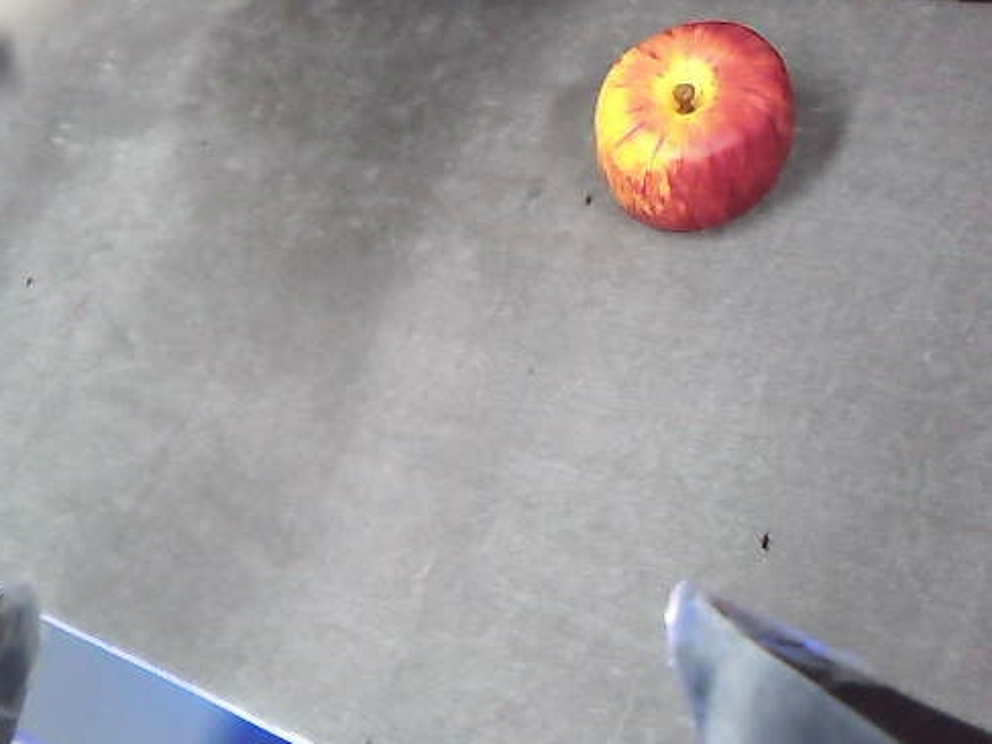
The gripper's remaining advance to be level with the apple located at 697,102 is 23.3cm.
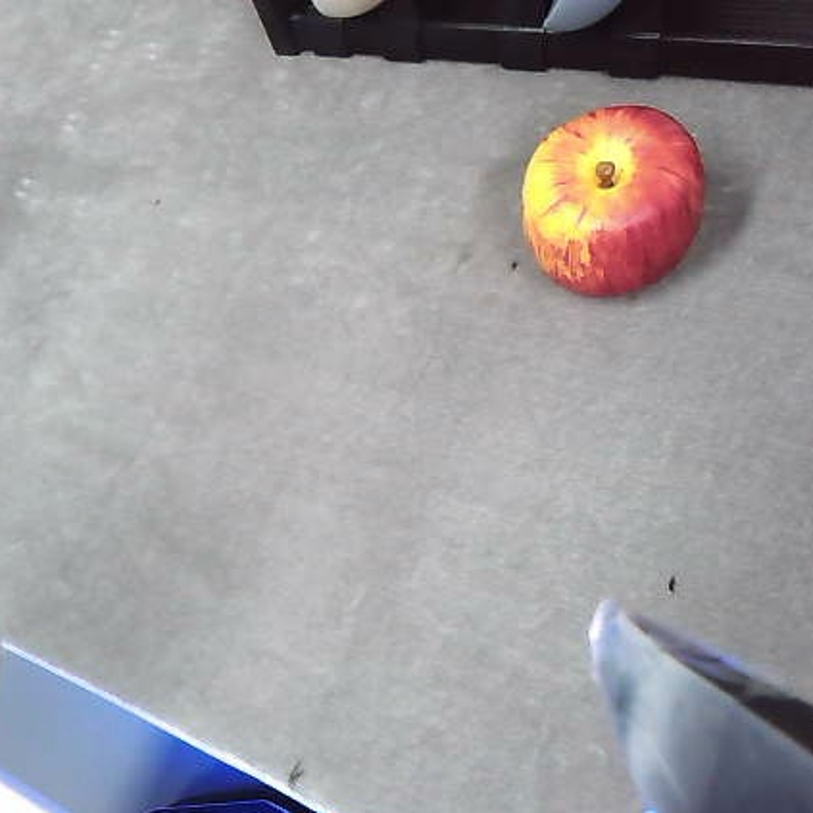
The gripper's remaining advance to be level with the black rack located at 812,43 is 30.6cm.
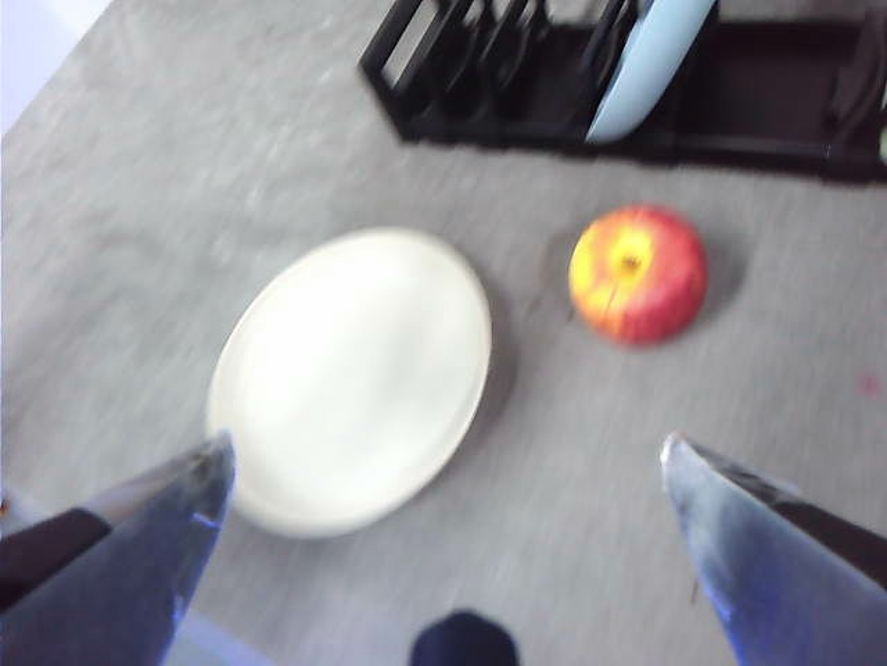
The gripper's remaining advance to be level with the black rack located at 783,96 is 31.4cm.
